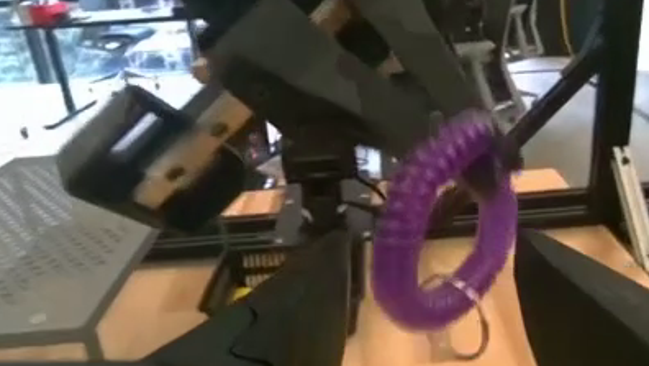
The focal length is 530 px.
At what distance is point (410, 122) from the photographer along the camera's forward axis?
0.13 metres

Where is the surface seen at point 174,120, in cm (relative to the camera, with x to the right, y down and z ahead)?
(-4.7, -2.0, 17.3)

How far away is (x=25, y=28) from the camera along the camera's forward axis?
4349 millimetres

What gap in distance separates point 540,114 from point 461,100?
525 mm

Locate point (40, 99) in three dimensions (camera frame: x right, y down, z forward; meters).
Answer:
(-2.268, -0.680, 4.536)

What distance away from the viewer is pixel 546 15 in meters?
3.47

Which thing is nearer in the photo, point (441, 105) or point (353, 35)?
point (441, 105)

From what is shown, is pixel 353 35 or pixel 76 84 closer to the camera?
pixel 353 35

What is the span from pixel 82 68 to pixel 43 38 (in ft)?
1.13

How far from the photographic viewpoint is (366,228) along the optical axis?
0.66 metres

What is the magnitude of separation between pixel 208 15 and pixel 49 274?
0.31 metres

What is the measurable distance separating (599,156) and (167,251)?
555 millimetres

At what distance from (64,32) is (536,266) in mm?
4865

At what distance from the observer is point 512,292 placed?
0.55 metres

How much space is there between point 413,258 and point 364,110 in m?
0.05

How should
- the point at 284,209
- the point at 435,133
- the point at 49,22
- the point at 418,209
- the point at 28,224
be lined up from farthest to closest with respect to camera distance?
the point at 49,22, the point at 284,209, the point at 28,224, the point at 435,133, the point at 418,209

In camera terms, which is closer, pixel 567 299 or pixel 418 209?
pixel 567 299

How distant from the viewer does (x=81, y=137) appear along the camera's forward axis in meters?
0.17

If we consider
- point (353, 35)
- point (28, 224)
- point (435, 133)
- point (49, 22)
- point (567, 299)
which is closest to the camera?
point (567, 299)

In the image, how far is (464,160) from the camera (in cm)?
11.2

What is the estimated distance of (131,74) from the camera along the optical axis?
4.47 m

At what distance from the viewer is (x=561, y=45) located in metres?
3.53

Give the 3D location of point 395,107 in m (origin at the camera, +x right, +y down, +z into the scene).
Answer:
(0.018, -0.019, 0.134)
